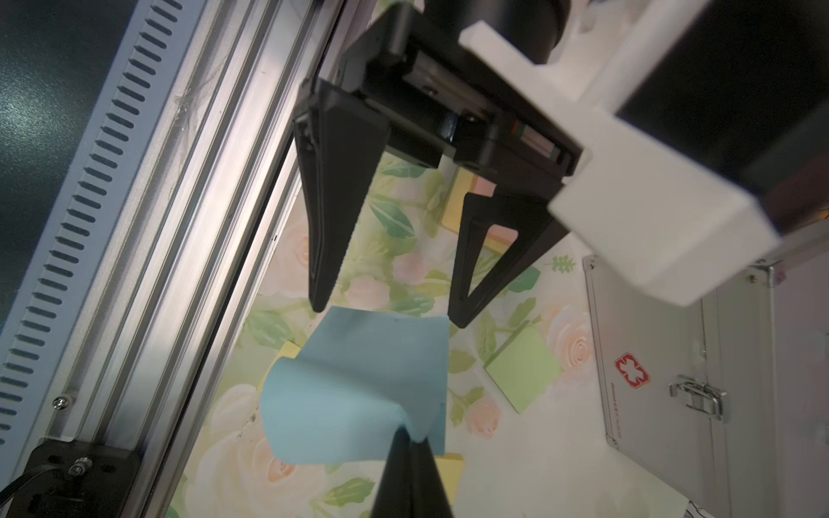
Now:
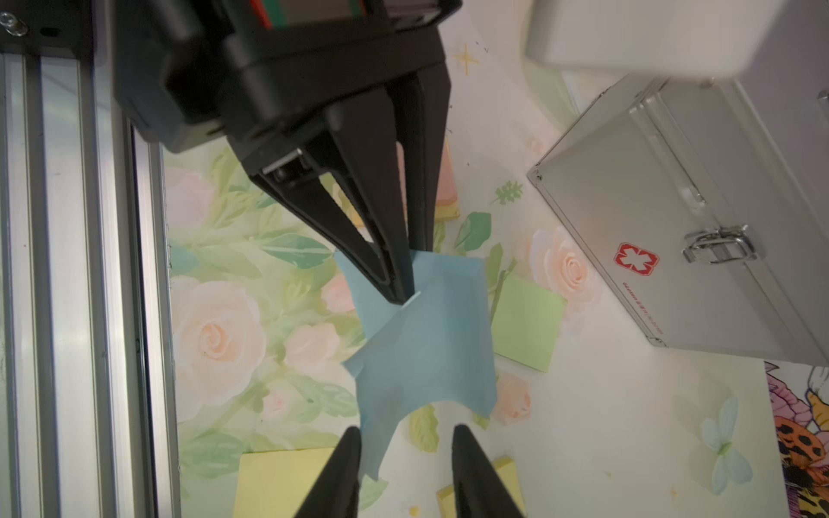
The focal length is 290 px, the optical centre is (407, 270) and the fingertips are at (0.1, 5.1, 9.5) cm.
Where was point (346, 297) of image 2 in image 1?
[407, 273]
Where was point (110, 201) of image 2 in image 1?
[285, 110]
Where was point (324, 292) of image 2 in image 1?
[395, 260]
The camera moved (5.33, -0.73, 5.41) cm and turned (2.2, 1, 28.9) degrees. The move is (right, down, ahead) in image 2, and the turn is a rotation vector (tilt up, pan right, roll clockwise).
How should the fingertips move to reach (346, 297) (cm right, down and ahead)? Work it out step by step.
Match in image 1: (407, 273)
Lens distortion: small
Without the rotation = (407, 273) rotated by (-2.2, -1, -28.9) degrees = (406, 285)
Disparity in x = 406 - 346 = 60 px
Pixels from centre = 406 - 407 = -1 px
Depth = (focal length · move right - pixels from centre · move ahead) / disparity = (290 · 5.33 - (-1) · 5.41) / 60 = (1545.7 - (-5.41)) / 60 = 1551.11 / 60 = 25.9 cm
Right of the camera = (x - centre x) · depth / focal length = (346 - 407) · 25.9 / 290 = -5.4 cm
Down from the camera = (y - centre y) · depth / focal length = (297 - 270) · 25.9 / 290 = 2.4 cm
From the fingertips = (right, down, depth) - fingertips = (-5.4, 2.4, 25.9) - (0.1, 5.1, 9.5) = (-5.5, -2.7, 16.4) cm
Is that point where the fingertips would close? no
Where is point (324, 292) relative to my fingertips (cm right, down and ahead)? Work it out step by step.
Match in image 1: (395, 260)
Lens distortion: small
Without the rotation = (395, 260) rotated by (-2.2, -1, -28.9) degrees = (390, 279)
Disparity in x = 390 - 324 = 66 px
Pixels from centre = 390 - 407 = -17 px
Depth = (focal length · move right - pixels from centre · move ahead) / disparity = (290 · 5.33 - (-17) · 5.41) / 66 = (1545.7 - (-91.97)) / 66 = 1637.67 / 66 = 24.8 cm
Right of the camera ≈ -7.1 cm
Down from the camera ≈ 1.7 cm
From the fingertips = (right, down, depth) - fingertips = (-7.1, 1.7, 24.8) - (0.1, 5.1, 9.5) = (-7.2, -3.4, 15.3) cm
Is that point where the fingertips would close? no
